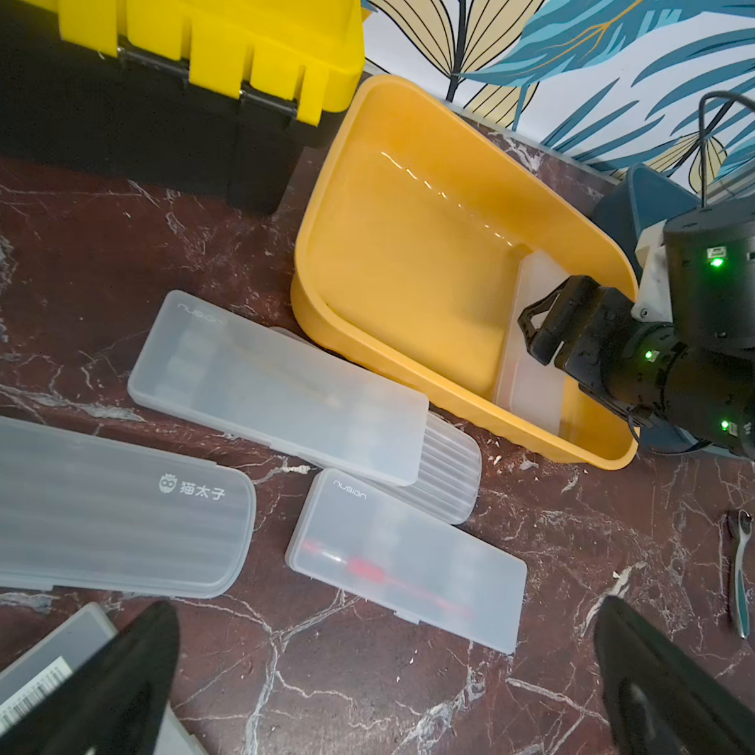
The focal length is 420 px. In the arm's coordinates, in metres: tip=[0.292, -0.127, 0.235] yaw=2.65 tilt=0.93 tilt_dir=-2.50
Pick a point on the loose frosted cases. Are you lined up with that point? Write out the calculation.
Loose frosted cases: at (278, 391)
Going straight down, the gripper lands at: (221, 566)
Gap right in the picture ≈ 0.019 m
Gap up in the picture ≈ 0.101 m
Picture right, in the arm's axes = (cos(yaw), sin(yaw)) = (cos(2.65), sin(2.65)) = (-0.882, 0.472)
Picture up, in the arm's axes = (-sin(yaw), cos(yaw)) = (-0.472, -0.882)
Move = gap right × picture right + gap up × picture up = 0.019 × (-0.882, 0.472) + 0.101 × (-0.472, -0.882) = (-0.064, -0.080) m
Target = tip + move = (0.292, -0.127) + (-0.064, -0.080) = (0.228, -0.207) m
Length of the move = √((-0.064)² + (-0.080)²) = 0.102 m
Lined up (within 0.02 m)? 0.102 ≥ 0.02, so no
